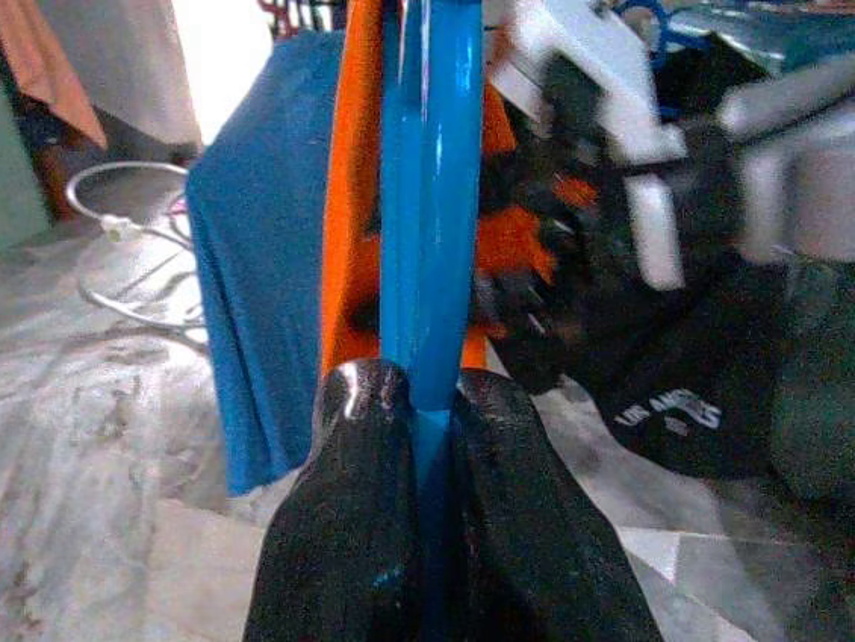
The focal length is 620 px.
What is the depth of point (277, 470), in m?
0.867
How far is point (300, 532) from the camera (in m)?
0.063
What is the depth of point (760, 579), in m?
0.934
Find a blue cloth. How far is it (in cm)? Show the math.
Position in the image: (265, 309)
Edges: (235, 494), (268, 61)
Span in pixels = sqrt((268 - 235)^2 + (494 - 61)^2) = 434 px
True span: about 53.8 cm
Depth = focal length * true span / span in pixels = 620 * 53.8 / 434 = 76.9 cm
